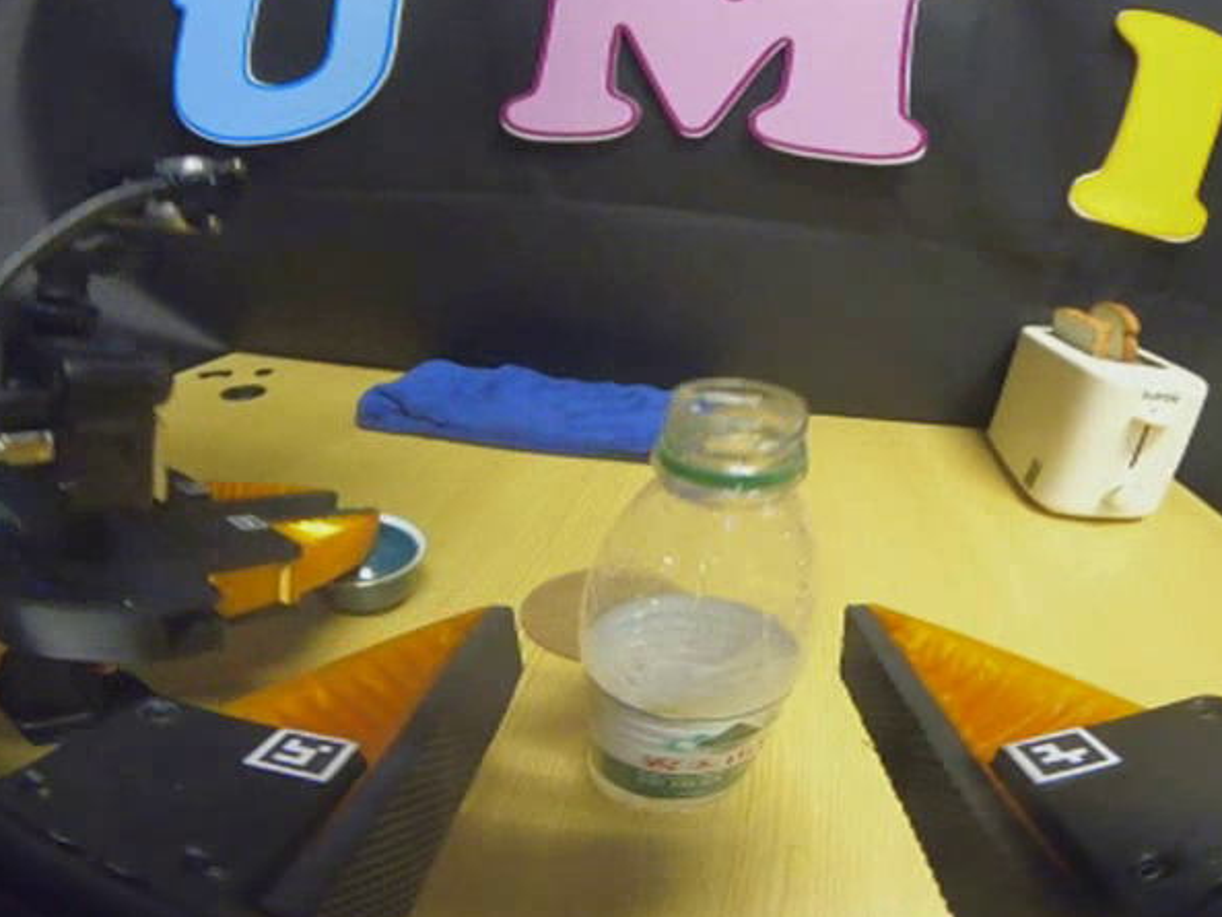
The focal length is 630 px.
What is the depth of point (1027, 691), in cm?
9.3
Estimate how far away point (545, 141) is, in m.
0.488
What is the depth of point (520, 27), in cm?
41.9
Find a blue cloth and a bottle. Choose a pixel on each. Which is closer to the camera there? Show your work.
Blue cloth: at (483, 404), depth ≈ 55.5 cm
Bottle: at (693, 600), depth ≈ 14.6 cm
Compare the depths: 14.6 < 55.5
Closer: bottle
